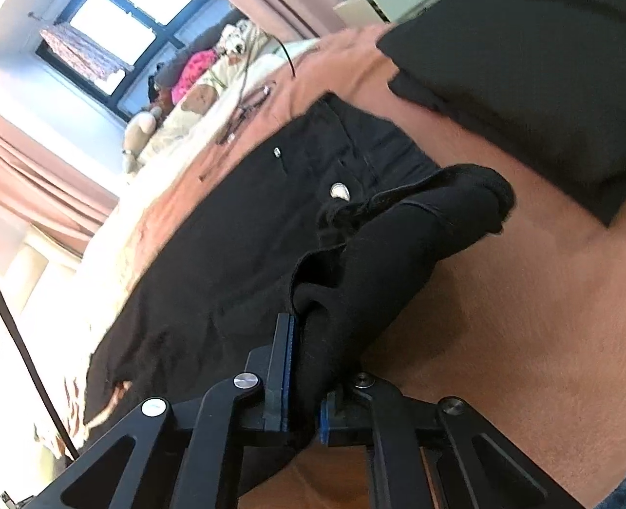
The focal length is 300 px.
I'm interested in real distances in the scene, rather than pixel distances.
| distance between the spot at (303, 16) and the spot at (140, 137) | 1.04 m |
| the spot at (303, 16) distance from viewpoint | 1.28 m |
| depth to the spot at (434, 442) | 0.06 m |
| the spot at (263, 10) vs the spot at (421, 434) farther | the spot at (263, 10) |
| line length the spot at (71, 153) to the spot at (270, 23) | 1.38 m |
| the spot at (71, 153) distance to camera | 1.38 m |
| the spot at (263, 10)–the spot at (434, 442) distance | 1.75 m |
